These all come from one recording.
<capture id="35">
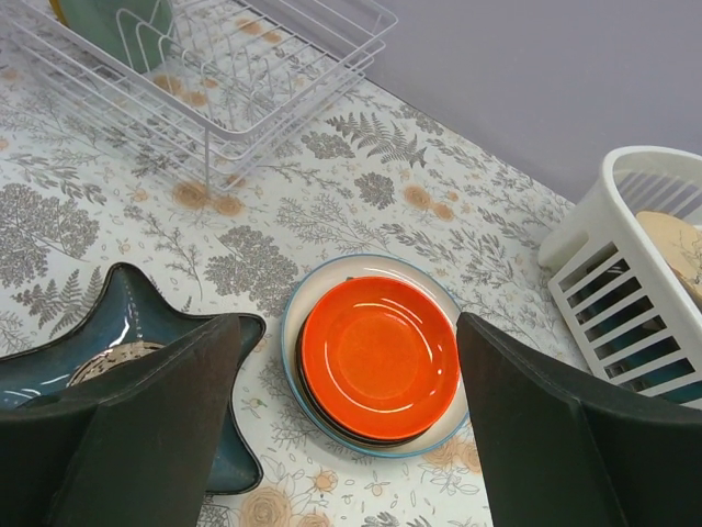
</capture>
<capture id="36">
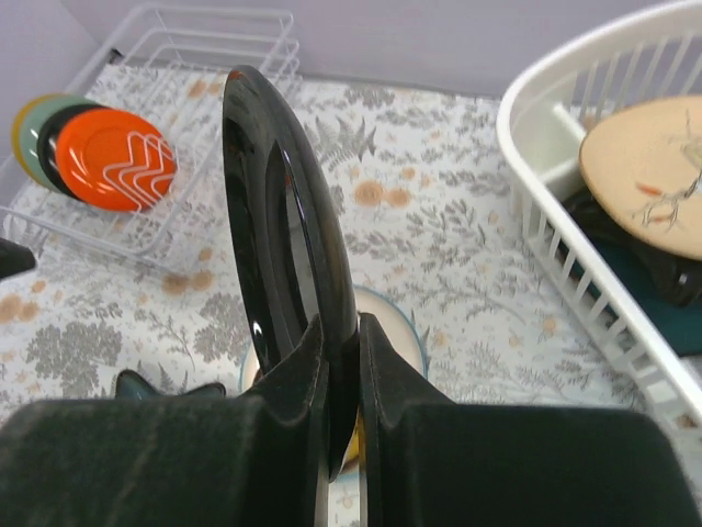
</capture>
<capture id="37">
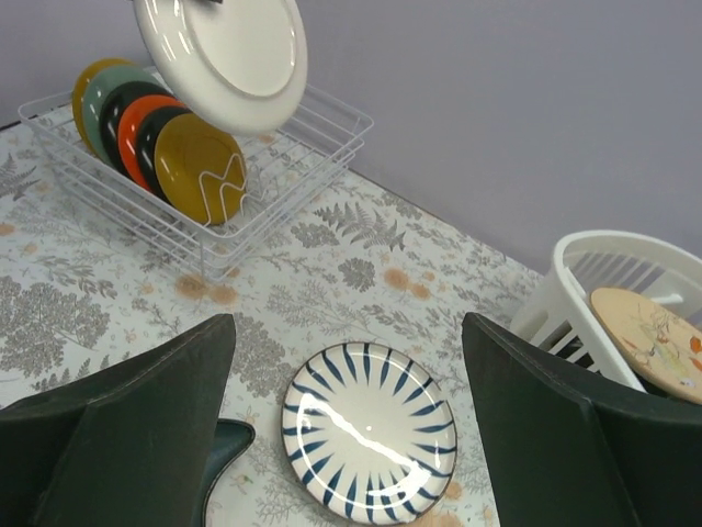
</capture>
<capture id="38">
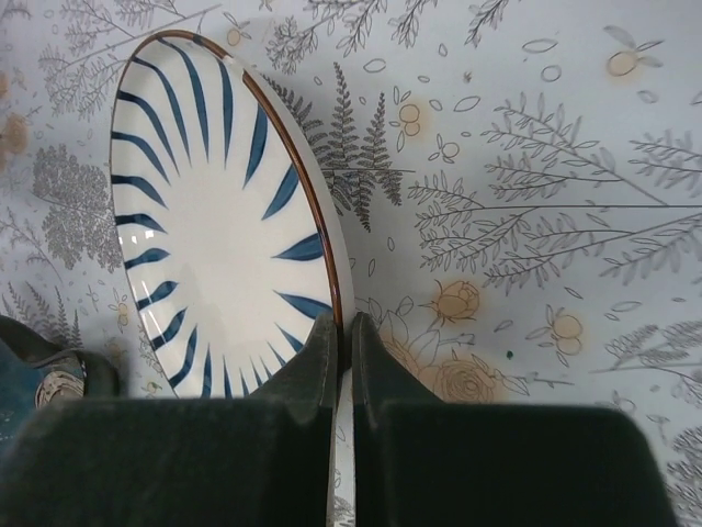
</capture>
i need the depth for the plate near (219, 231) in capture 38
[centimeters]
About 21.2 centimeters.
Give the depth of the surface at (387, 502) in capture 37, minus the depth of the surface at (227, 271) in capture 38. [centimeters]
22.2 centimeters.
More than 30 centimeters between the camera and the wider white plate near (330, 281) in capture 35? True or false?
True.
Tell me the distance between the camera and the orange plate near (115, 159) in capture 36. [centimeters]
About 59.2 centimeters.
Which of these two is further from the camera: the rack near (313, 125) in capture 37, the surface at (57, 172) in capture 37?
The rack near (313, 125) in capture 37.
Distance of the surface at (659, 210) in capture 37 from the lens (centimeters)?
About 62.7 centimeters.
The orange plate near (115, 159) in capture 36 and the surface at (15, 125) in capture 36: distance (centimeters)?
About 14.2 centimeters.
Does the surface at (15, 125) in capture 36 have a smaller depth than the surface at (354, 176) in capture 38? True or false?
False.
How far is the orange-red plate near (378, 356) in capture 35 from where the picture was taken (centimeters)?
About 40.4 centimeters.
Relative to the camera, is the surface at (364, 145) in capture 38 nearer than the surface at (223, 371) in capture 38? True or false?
True.
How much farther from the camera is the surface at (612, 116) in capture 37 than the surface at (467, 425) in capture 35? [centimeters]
14.8 centimeters.
